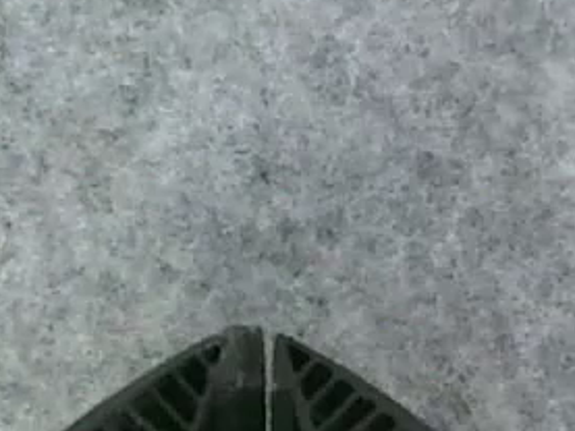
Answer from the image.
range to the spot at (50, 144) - 0.143 meters
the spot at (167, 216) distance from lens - 0.141 meters
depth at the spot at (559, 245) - 0.138 meters
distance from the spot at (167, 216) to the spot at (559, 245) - 0.059 meters
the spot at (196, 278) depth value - 0.140 meters
